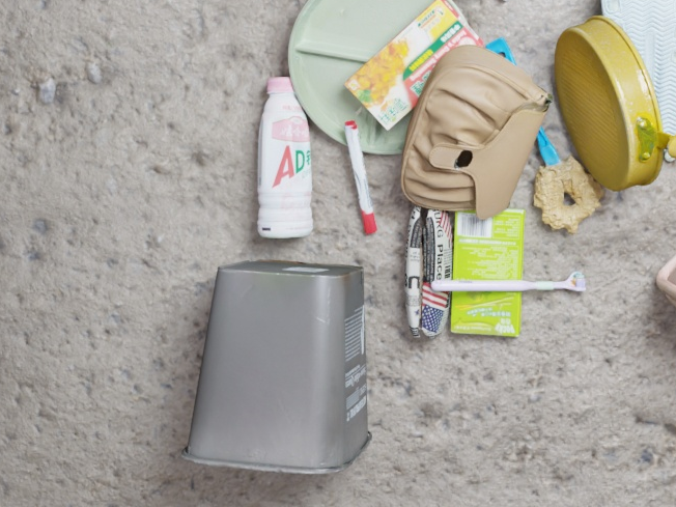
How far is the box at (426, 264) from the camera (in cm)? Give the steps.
Opposite edges: (430, 209), (428, 337)
Physical size across the view ≈ 15.6 cm
Apparent size = √((430 − 428)² + (337 − 209)²) = 128 px
Focal length ≈ 950 px
Depth = focal length × physical size ÷ apparent size = 950 × 15.6 ÷ 128 = 115.8 cm
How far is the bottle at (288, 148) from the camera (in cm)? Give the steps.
Opposite edges: (285, 76), (284, 239)
Physical size across the view ≈ 20.2 cm
Apparent size = √((285 − 284)² + (239 − 76)²) = 163 px
Depth = focal length × physical size ÷ apparent size = 950 × 20.2 ÷ 163 = 117.7 cm
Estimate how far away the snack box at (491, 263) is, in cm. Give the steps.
Opposite edges: (505, 209), (500, 336)
Physical size across the view ≈ 15.7 cm
Apparent size = √((505 − 500)² + (336 − 209)²) = 127 px
Depth = focal length × physical size ÷ apparent size = 950 × 15.7 ÷ 127 = 117.4 cm
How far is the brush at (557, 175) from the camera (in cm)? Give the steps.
Opposite edges: (486, 43), (594, 211)
Physical size across the view ≈ 24.3 cm
Apparent size = √((594 − 486)² + (211 − 43)²) = 200 px
Depth = focal length × physical size ÷ apparent size = 950 × 24.3 ÷ 200 = 115.4 cm
